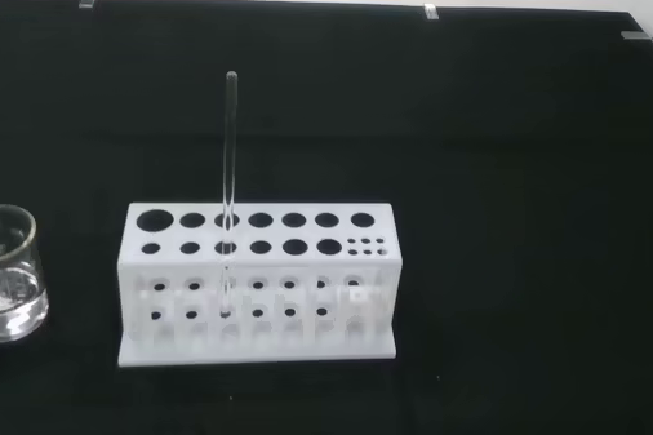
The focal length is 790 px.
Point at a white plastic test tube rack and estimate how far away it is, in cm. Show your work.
Location: (315, 267)
Endpoints: (120, 284), (398, 284)
Span in pixels = 398 - 120 = 278 px
True span ≈ 22.7 cm
Depth = focal length * true span / span in pixels = 790 * 22.7 / 278 = 64.5 cm
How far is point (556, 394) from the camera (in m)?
0.671
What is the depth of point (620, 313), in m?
0.752
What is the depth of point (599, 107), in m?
1.036
